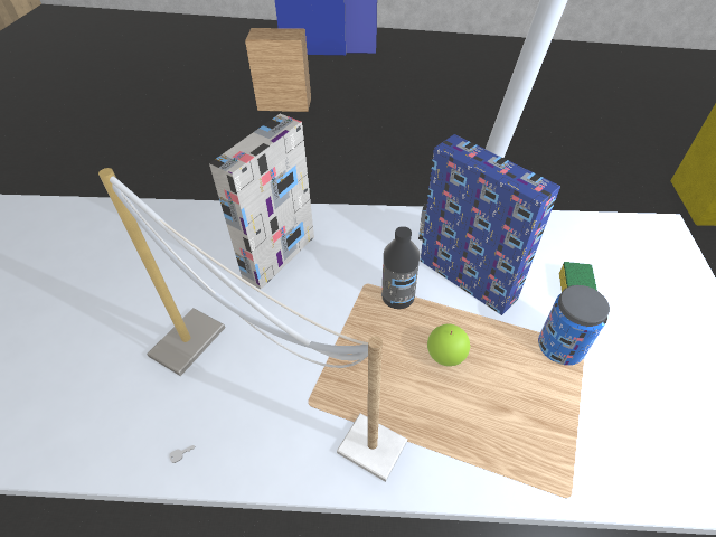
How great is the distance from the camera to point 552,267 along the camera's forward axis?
1080mm

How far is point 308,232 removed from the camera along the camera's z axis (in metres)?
1.115

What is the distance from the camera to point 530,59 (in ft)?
2.715

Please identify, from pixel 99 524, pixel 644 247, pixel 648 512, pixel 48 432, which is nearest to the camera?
pixel 648 512

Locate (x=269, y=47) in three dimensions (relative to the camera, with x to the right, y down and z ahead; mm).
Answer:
(-454, -1127, 2523)

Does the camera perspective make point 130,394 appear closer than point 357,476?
No

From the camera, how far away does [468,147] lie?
874mm

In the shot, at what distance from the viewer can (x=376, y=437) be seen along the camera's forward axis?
77.5 centimetres

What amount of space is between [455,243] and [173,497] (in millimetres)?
661

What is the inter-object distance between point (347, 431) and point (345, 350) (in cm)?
27.3

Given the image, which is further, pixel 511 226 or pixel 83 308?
pixel 83 308

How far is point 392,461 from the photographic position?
2.595 ft

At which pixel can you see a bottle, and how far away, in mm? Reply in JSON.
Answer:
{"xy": [399, 270], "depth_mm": 919}

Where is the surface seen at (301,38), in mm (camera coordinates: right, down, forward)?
(-286, -1165, 2506)

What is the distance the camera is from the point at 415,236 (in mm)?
1149

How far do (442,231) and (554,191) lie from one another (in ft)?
0.807

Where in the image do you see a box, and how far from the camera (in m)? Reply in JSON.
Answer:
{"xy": [483, 220], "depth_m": 0.885}

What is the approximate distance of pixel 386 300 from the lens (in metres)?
1.006

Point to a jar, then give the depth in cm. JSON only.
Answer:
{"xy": [573, 324], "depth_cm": 83.3}

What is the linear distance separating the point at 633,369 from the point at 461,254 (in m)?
0.378
